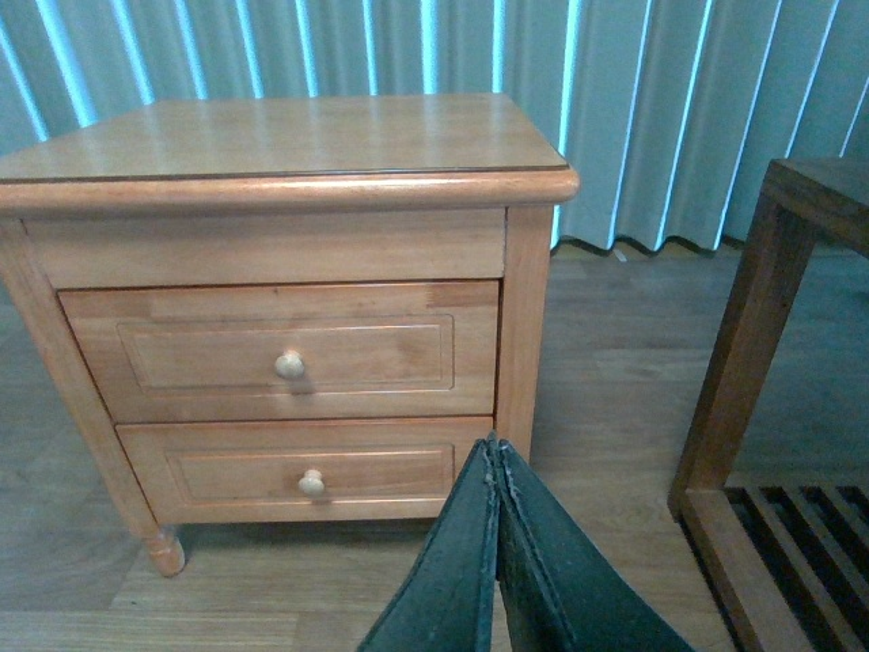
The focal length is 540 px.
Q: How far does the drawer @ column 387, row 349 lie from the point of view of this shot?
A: roughly 49.0 cm
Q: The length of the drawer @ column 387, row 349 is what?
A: roughly 36.9 cm
